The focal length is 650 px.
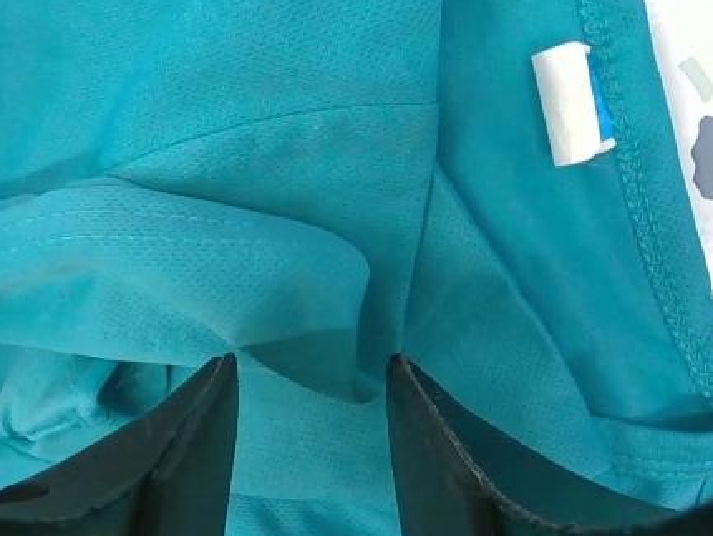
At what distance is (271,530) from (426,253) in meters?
0.088

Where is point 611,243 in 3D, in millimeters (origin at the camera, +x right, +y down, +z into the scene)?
(61, -6, 160)

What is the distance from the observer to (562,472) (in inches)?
3.31

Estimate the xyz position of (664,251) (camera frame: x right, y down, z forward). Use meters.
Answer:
(0.073, -0.004, 0.159)

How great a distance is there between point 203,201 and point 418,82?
0.055m

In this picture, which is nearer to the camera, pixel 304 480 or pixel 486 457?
pixel 486 457

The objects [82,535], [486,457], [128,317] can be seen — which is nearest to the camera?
[82,535]

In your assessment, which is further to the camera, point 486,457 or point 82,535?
point 486,457

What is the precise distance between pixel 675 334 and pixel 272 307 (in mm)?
98

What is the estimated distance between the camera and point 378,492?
17.1 centimetres

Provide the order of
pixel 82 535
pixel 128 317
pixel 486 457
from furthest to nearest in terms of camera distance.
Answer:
pixel 128 317
pixel 486 457
pixel 82 535

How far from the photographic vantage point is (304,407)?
0.555 ft

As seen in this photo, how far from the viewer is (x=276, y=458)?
0.562 ft

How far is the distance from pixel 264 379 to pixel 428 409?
0.069 metres

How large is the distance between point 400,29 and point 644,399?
0.107 m

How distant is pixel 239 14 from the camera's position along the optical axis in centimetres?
14.1

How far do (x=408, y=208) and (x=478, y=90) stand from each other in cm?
3.2

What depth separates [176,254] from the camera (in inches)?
5.60

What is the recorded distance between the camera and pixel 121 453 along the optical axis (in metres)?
0.087

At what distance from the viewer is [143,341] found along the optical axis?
15.5cm

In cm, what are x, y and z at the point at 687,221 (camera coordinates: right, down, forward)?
(7.7, -1.1, 15.6)

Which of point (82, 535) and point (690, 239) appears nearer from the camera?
point (82, 535)

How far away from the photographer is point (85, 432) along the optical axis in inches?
6.79
